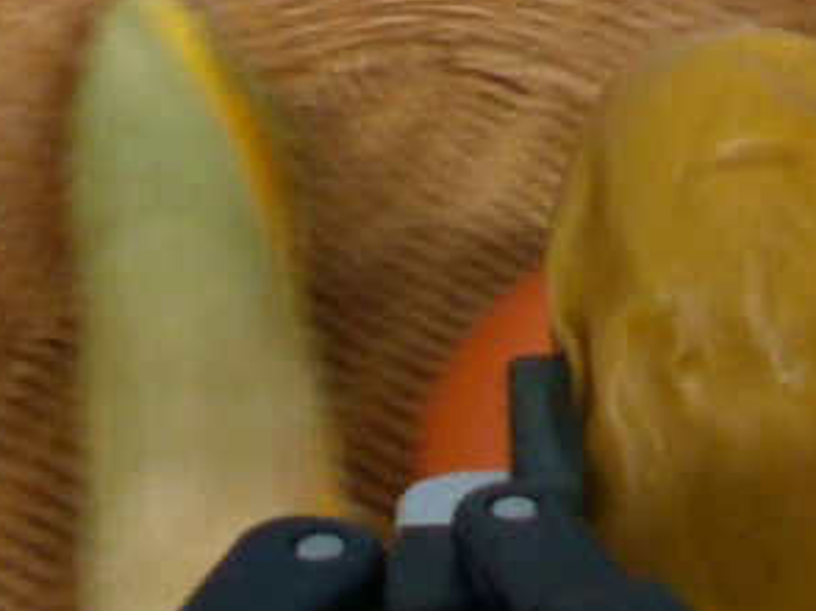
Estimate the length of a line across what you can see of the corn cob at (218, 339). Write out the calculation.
True size ≈ 4.8 cm
Endpoints: (80, 344), (313, 337)
Size in pixels = √((313 − 80)² + (344 − 337)²) = 233 px
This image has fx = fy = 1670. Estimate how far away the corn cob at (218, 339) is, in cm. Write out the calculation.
Depth = focal length × true size / size in pixels = 1670 × 4.8 / 233 = 34.4 cm
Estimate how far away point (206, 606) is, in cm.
13.0
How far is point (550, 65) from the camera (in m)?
0.411
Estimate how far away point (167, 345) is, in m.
0.341
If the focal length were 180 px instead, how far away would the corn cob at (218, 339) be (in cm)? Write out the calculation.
Depth = focal length × true size / size in pixels = 180 × 4.8 / 233 = 3.7 cm
